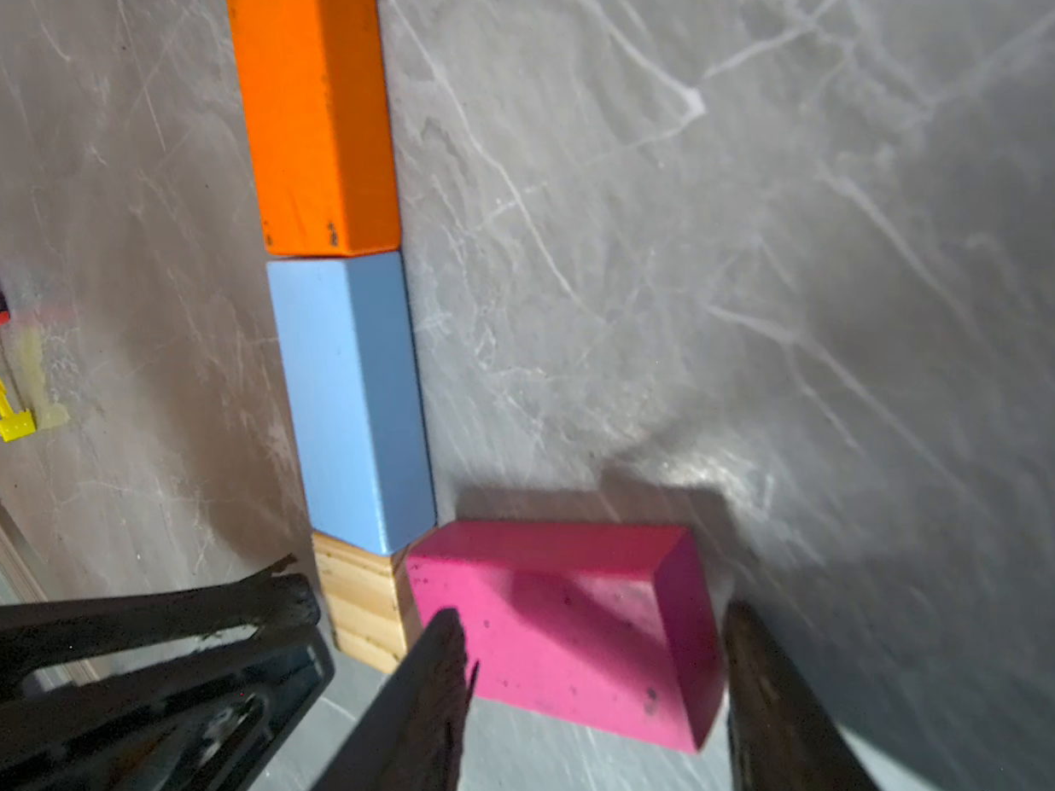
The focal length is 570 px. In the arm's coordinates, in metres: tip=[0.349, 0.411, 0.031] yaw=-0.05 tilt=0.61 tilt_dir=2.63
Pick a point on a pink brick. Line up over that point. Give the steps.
Pink brick: at (574, 629)
Spot straight below the gripper: (601, 640)
Error right in the image ≈ -0.005 m
Error up in the image ≈ 0.001 m
Image right, in the arm's axes = (cos(yaw), sin(yaw)) = (cos(-0.05), sin(-0.05)) = (0.999, -0.050)
Image up, in the arm's axes = (-sin(yaw), cos(yaw)) = (0.050, 0.999)
Move = error right × image right + error up × image up = -0.005 × (0.999, -0.050) + 0.001 × (0.050, 0.999) = (-0.005, 0.001) m
New position = tip + move = (0.349, 0.411) + (-0.005, 0.001) = (0.344, 0.412) m
Length of the move = √((-0.005)² + 0.001²) = 0.005 m
Lined up already (within 0.02 m)? 0.005 < 0.02, so yes
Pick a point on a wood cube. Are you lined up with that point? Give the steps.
Wood cube: at (364, 603)
Spot straight below the gripper: (601, 640)
Error right in the image ≈ -0.063 m
Error up in the image ≈ -0.019 m, after correcting for the viewing angle (in raw pixels, the point is above the landing spot)
Image right, in the arm's axes = (cos(yaw), sin(yaw)) = (cos(-0.05), sin(-0.05)) = (0.999, -0.050)
Image up, in the arm's axes = (-sin(yaw), cos(yaw)) = (0.050, 0.999)
Move = error right × image right + error up × image up = -0.063 × (0.999, -0.050) + (-0.019) × (0.050, 0.999) = (-0.064, -0.016) m
New position = tip + move = (0.349, 0.411) + (-0.064, -0.016) = (0.285, 0.395) m
Length of the move = √((-0.064)² + (-0.016)²) = 0.066 m
Lined up (within 0.02 m)? 0.066 ≥ 0.02, so no
